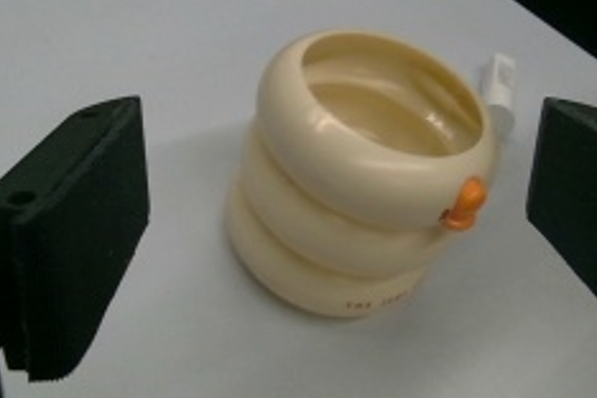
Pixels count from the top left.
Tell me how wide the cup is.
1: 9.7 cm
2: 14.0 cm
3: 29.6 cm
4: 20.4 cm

1: 9.7 cm

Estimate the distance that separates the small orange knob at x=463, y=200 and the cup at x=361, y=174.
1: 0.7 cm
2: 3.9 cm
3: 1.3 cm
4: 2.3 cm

2: 3.9 cm

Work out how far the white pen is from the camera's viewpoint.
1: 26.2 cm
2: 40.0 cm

2: 40.0 cm

